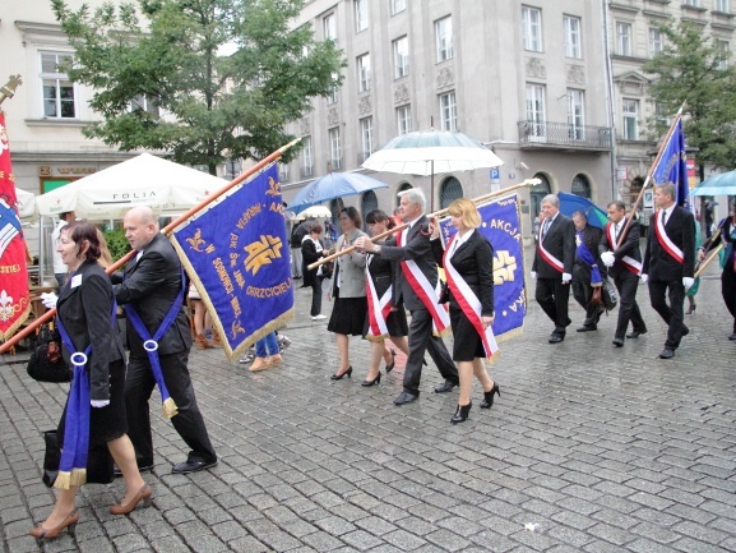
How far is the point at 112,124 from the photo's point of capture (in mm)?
16686

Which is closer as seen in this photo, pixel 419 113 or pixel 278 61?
pixel 278 61

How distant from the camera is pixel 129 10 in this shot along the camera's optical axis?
1719 cm

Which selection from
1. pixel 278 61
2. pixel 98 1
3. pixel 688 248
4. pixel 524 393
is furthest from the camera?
pixel 98 1

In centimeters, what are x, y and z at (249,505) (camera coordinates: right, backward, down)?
(-71, -424, 137)

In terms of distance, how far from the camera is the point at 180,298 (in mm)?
4775

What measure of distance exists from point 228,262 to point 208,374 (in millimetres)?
3311

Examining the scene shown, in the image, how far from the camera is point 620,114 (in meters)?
35.1

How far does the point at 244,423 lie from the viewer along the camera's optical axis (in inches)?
239

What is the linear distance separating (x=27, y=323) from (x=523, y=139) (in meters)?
24.6

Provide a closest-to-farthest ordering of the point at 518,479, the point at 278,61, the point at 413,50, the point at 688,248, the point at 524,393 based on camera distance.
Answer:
the point at 518,479, the point at 524,393, the point at 688,248, the point at 278,61, the point at 413,50

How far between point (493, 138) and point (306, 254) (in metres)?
18.8

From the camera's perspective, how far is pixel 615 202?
32.4ft

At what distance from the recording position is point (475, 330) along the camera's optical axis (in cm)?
584

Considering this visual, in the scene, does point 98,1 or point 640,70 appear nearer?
point 98,1

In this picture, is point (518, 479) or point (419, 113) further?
point (419, 113)

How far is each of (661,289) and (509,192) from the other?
2.62 meters

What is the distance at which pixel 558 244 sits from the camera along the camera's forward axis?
31.8 ft

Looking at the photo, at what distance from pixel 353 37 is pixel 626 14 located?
1366 centimetres

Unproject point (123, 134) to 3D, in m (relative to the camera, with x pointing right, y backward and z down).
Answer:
(-5.87, -16.86, -3.39)

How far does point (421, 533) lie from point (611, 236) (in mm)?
7003

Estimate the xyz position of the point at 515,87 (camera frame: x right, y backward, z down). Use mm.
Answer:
(6367, -30743, -8131)

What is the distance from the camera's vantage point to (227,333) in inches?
210
